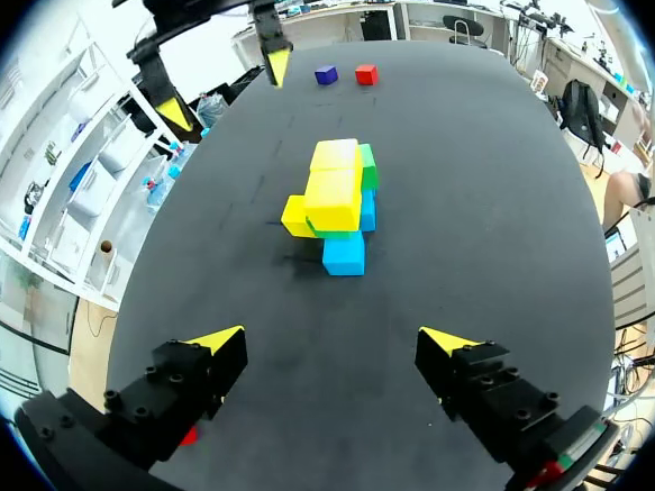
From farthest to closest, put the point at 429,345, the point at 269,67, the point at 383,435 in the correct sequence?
the point at 269,67, the point at 383,435, the point at 429,345

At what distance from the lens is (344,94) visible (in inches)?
13.75

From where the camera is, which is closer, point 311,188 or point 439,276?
point 311,188

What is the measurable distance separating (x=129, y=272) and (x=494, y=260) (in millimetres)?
1646

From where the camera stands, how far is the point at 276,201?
0.269m

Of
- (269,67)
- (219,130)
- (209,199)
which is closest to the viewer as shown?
(269,67)

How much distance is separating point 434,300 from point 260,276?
16.5 centimetres

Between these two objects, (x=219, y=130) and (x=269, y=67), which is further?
(x=219, y=130)

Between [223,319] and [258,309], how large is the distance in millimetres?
45

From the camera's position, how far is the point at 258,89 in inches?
18.03

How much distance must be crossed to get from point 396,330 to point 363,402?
0.066 meters

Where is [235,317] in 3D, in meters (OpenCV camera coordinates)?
(-0.092, 0.072, 0.217)

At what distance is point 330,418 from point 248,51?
10.928 ft

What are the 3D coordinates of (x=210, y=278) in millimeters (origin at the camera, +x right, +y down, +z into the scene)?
(-133, 37, 245)

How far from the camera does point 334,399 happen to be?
164mm

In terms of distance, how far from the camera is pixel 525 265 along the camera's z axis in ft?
0.546

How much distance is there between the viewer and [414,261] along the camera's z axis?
0.654 feet

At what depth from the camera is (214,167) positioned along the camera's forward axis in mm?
341

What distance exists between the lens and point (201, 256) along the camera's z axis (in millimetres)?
262

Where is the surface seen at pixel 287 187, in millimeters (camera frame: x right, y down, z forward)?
(-49, -70, 275)

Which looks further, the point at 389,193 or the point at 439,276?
the point at 389,193

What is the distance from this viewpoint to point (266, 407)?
0.170 meters

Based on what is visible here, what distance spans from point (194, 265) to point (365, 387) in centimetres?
23.3
